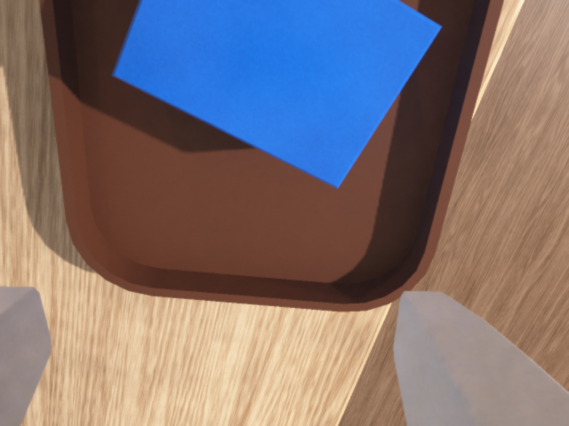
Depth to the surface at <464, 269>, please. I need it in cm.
About 103.6 centimeters
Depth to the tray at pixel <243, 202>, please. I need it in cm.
About 18.8 centimeters
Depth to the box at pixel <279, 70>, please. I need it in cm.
About 12.8 centimeters
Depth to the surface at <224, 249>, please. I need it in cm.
About 19.8 centimeters
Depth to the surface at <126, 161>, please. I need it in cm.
About 18.1 centimeters
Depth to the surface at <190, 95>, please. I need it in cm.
About 13.1 centimeters
